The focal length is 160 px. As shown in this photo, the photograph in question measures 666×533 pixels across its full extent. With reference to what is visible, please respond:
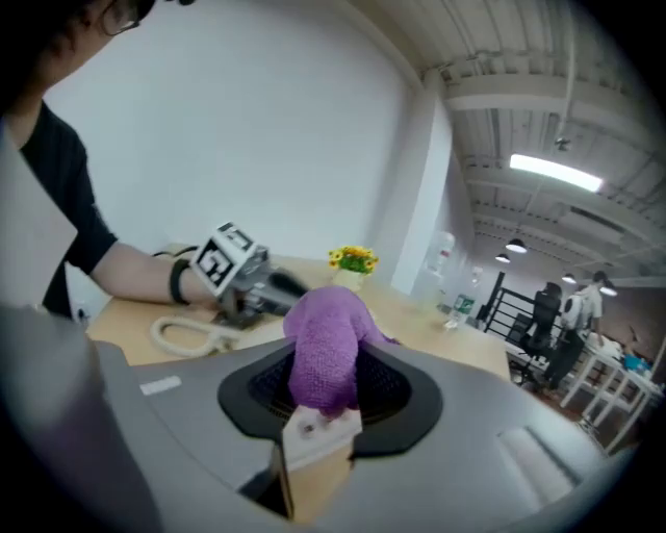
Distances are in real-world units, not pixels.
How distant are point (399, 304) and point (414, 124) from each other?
1606 millimetres

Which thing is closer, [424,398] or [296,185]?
[424,398]

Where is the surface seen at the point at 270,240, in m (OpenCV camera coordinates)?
(-0.357, -0.119, 0.831)

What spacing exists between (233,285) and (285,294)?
7.5 centimetres

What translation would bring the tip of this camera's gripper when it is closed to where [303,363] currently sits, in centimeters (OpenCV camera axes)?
(-1.0, 0.4, -2.8)

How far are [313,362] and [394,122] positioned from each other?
169.3cm

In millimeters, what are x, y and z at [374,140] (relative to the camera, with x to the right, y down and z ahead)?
(302, -930, 998)

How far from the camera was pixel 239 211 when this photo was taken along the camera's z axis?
696mm

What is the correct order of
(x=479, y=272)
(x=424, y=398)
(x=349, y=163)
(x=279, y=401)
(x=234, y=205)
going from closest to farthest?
(x=424, y=398), (x=279, y=401), (x=479, y=272), (x=234, y=205), (x=349, y=163)

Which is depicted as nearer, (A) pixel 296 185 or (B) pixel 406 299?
(B) pixel 406 299

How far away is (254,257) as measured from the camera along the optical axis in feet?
0.76

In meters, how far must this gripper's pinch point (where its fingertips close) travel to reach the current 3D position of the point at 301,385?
0.04

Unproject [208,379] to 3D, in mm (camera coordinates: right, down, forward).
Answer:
(-50, 47, 44)

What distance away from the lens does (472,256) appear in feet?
15.07

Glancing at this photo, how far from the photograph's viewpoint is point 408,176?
1140 mm

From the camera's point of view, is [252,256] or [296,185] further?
[296,185]

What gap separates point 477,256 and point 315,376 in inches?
265.79

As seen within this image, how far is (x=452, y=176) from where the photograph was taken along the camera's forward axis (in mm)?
2171

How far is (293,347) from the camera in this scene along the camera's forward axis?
0.09 meters

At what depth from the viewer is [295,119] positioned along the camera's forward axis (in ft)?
2.20

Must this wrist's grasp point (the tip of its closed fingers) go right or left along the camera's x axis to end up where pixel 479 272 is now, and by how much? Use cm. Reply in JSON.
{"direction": "right", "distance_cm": 51.0}

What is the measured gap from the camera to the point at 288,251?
91.4 cm

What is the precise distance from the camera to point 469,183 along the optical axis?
2652 millimetres

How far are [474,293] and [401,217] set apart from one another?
0.88 m

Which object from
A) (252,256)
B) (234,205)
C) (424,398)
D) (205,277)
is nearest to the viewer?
(424,398)

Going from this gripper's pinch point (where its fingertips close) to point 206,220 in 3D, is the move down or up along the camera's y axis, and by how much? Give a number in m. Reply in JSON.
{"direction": "up", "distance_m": 0.255}

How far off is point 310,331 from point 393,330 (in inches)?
14.79
